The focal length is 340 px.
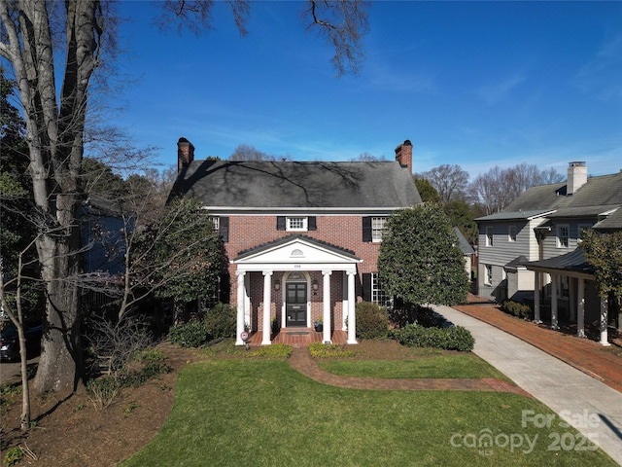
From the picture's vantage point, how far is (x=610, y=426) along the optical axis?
850cm

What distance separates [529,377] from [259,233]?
40.8ft

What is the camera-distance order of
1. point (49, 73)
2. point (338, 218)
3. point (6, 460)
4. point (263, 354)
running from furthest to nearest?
1. point (338, 218)
2. point (263, 354)
3. point (49, 73)
4. point (6, 460)

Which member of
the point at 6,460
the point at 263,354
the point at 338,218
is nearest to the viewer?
the point at 6,460

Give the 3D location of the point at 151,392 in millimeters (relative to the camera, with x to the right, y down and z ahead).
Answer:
(-4726, 4697, 10023)

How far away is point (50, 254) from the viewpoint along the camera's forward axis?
9.85 m

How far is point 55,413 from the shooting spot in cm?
869

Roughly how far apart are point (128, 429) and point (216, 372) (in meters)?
3.83

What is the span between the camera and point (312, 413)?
352 inches

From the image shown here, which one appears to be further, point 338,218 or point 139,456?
point 338,218

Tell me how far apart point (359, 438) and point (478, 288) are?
73.5 ft

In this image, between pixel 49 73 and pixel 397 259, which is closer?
pixel 49 73

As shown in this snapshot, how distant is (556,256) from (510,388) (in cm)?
1272

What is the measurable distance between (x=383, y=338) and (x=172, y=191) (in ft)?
43.0

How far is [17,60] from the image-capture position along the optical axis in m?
9.39

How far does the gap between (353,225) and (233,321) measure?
7416 millimetres

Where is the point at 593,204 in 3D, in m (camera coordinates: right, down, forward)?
(16.26, -1.65, 19.53)

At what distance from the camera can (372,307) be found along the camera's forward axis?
15.8 meters

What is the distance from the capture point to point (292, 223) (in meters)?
17.2

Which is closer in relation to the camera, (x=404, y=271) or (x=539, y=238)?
(x=404, y=271)

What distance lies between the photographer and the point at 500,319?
1950 cm

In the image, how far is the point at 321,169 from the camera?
2019 centimetres

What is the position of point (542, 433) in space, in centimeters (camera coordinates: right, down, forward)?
(561, 484, 821)
